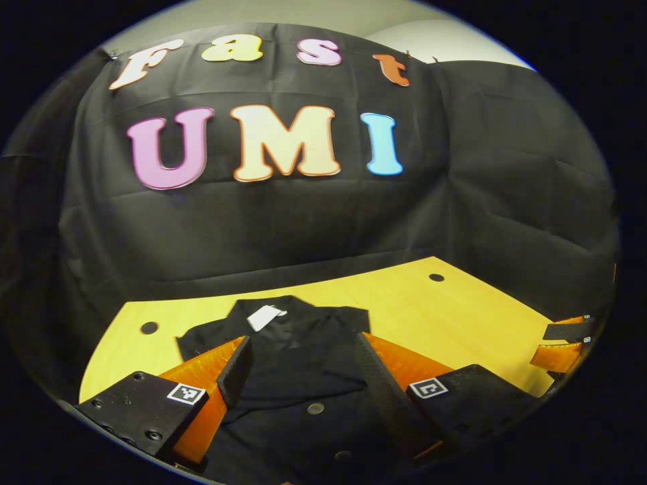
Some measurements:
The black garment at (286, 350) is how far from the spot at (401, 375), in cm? It's about 28.3 centimeters.
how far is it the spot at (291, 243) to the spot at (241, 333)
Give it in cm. Around 39.3 centimeters, point to point.
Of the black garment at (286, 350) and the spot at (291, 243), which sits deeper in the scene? The farther one is the spot at (291, 243).
